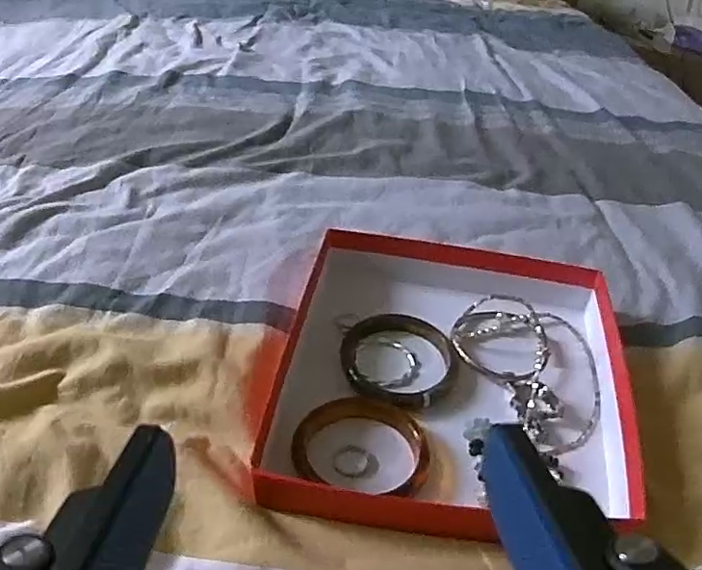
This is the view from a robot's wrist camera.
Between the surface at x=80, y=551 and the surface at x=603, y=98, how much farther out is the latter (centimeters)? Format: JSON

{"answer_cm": 73.4}

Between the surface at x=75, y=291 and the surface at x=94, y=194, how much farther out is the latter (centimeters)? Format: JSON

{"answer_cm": 9.9}

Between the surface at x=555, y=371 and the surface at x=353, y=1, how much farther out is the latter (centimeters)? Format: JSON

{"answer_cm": 77.1}

